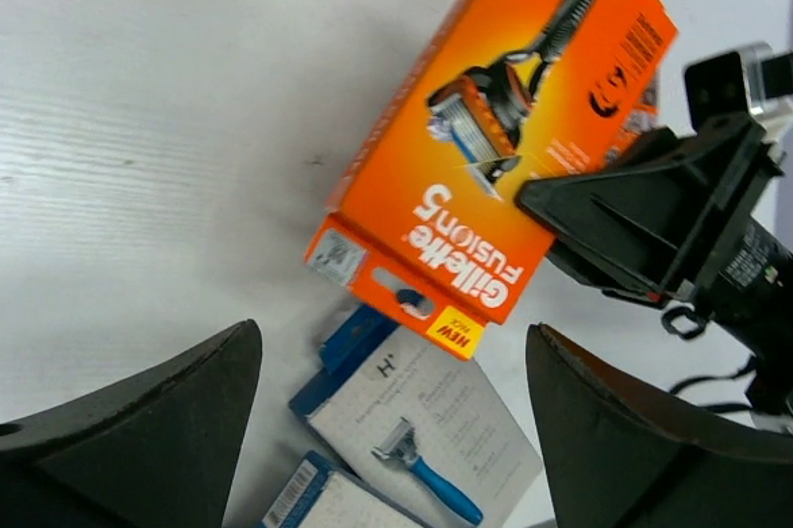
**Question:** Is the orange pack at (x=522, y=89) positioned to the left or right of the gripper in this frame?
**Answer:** Right.

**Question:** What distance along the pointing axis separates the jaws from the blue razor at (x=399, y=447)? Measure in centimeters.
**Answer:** 4.6cm.

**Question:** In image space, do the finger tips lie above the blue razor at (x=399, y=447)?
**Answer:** Yes.

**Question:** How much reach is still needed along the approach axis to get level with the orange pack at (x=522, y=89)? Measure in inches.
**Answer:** 5.1in.

